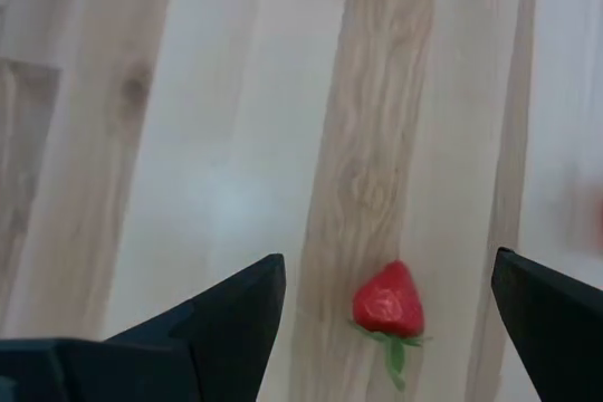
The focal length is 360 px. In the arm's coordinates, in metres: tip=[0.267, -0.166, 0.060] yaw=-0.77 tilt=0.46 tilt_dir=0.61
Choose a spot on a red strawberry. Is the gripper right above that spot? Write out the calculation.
Red strawberry: pixel (390, 302)
Going straight down, the gripper lands at: (362, 258)
Error right in the picture: about 0.009 m
Error up in the picture: about -0.018 m
Picture right, in the arm's axes = (cos(yaw), sin(yaw)) = (cos(-0.77), sin(-0.77)) = (0.718, -0.696)
Picture up, in the arm's axes = (-sin(yaw), cos(yaw)) = (0.696, 0.718)
Move = error right * picture right + error up * picture up = 0.009 * (0.718, -0.696) + (-0.018) * (0.696, 0.718) = (-0.006, -0.019) m
New position = tip + move = (0.267, -0.166) + (-0.006, -0.019) = (0.261, -0.185) m
Distance to move = sqrt((-0.006)^2 + (-0.019)^2) = 0.01992 m
Lined up (within 0.02 m)? 0.01992 < 0.02, so yes
